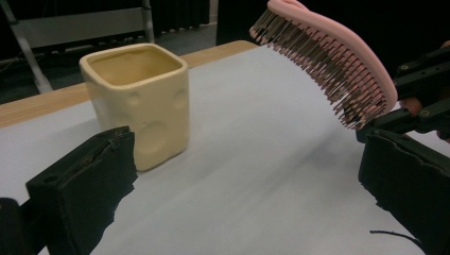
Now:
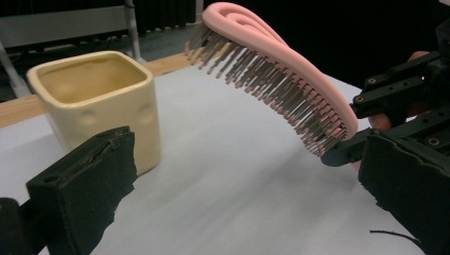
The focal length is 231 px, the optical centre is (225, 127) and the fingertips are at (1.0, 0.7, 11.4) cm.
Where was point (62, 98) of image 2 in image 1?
[112, 81]
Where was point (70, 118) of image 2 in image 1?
[119, 99]
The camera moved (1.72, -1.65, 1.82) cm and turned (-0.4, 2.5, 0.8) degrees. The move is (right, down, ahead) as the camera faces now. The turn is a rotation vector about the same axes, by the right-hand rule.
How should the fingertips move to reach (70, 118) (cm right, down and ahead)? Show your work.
Same point in image 1: (119, 99)
Lens distortion: small
With the camera's turn undone = (119, 99) rotated by (0.4, -2.5, -0.8) degrees = (106, 98)
Parallax in x = 106 - 70 = 36 px
Pixels from centre = 106 - 225 = -119 px
Depth = (focal length * move right - pixels from centre * move ahead) / parallax = (231 * 1.72 - (-119) * 1.82) / 36 = (397.32 - (-216.58)) / 36 = 613.9 / 36 = 17.1 cm
Right of the camera = (x - centre x) * depth / focal length = (70 - 225) * 17.1 / 231 = -11.5 cm
Down from the camera = (y - centre y) * depth / focal length = (118 - 127) * 17.1 / 231 = -0.7 cm
Offset = (right, down, depth) - fingertips = (-11.5, -0.7, 17.1) - (1.0, 0.7, 11.4) = (-12.5, -1.4, 5.7) cm
Would the fingertips close on that exact spot? no
